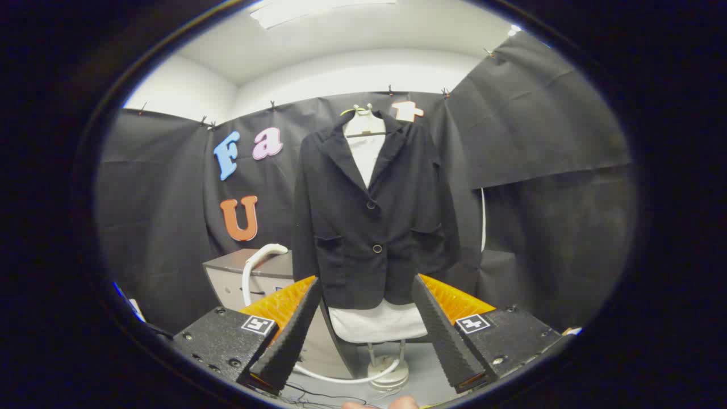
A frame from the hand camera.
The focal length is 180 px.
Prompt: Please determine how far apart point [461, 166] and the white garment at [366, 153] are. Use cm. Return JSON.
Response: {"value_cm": 70.6}

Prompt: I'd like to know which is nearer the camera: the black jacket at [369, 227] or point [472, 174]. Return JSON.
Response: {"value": "black jacket at [369, 227]"}

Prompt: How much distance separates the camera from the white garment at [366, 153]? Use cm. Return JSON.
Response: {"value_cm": 50.2}

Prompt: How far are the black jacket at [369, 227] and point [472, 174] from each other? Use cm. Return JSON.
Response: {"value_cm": 75.6}

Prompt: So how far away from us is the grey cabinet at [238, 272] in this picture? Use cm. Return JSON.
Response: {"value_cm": 47.6}

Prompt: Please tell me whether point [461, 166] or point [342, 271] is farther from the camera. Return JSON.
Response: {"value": "point [461, 166]"}

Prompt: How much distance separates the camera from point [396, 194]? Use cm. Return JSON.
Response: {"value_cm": 47.9}

